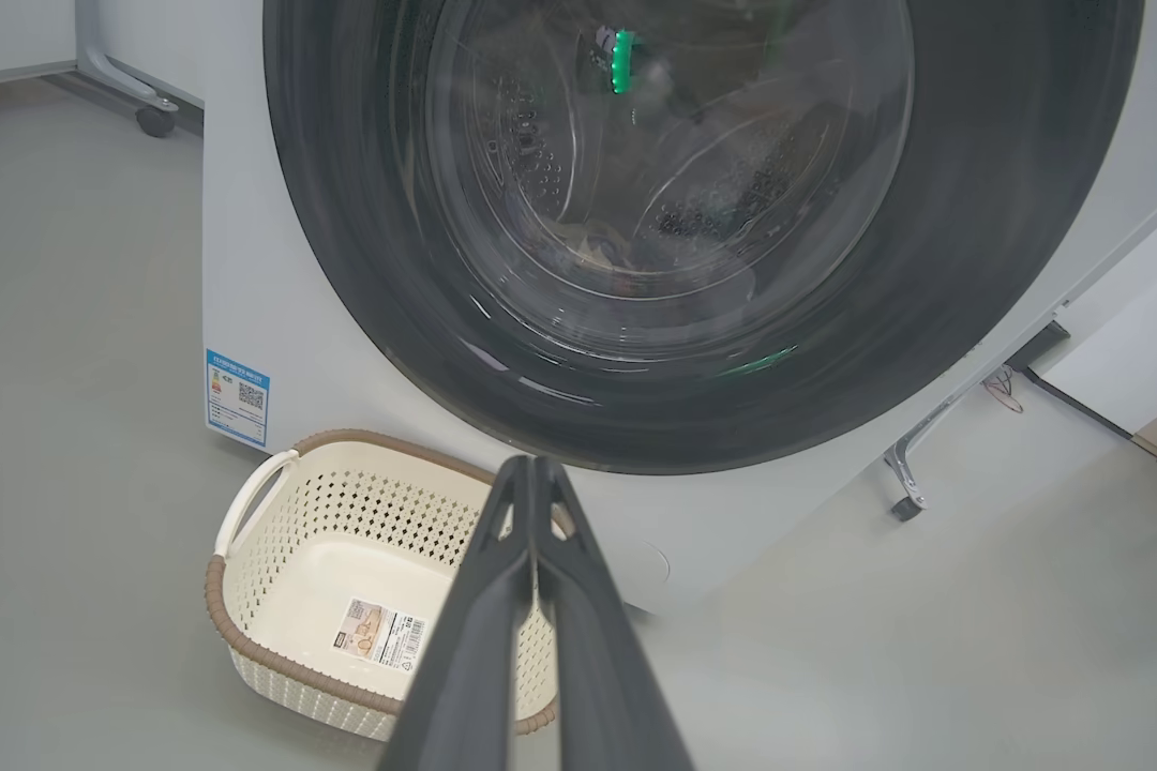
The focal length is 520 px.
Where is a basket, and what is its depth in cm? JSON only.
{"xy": [305, 547], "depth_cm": 50.3}
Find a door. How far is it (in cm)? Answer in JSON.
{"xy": [991, 267], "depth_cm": 29.5}
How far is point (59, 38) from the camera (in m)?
0.82
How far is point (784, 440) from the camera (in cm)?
38.1
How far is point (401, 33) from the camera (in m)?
0.32
